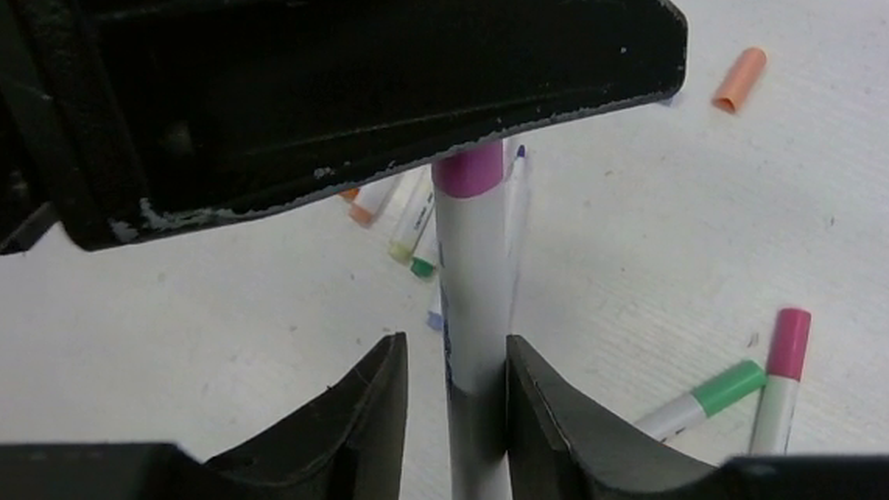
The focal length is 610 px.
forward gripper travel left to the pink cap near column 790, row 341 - 6 cm
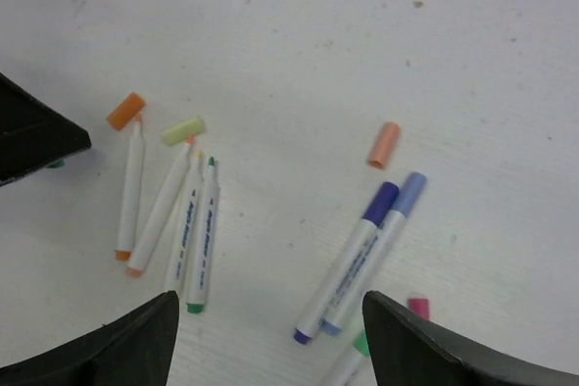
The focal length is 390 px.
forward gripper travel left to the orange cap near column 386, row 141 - 14 cm
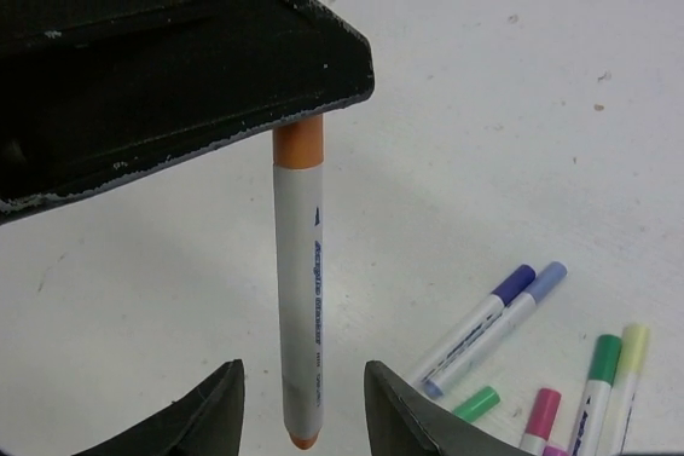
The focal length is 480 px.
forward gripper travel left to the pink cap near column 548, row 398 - 6 cm
